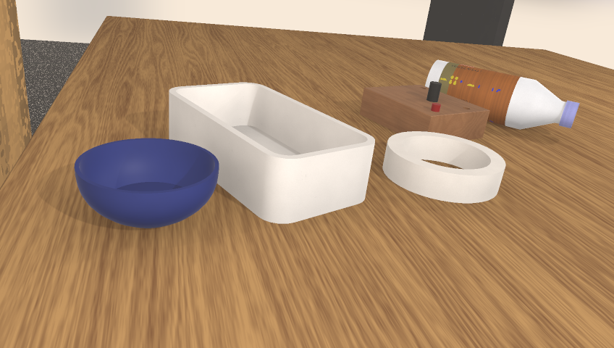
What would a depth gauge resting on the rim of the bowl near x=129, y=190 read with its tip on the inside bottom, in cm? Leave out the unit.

2.8

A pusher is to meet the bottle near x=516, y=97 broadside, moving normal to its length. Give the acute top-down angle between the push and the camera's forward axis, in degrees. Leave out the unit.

32

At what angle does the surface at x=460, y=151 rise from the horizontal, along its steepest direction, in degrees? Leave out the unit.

90

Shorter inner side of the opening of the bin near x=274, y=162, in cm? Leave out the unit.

8.3

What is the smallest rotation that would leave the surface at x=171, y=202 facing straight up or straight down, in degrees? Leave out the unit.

84

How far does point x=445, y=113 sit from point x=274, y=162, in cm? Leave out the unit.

26.0

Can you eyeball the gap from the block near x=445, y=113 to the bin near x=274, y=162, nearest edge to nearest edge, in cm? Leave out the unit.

13.7

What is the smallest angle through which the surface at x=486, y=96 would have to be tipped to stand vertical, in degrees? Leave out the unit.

9

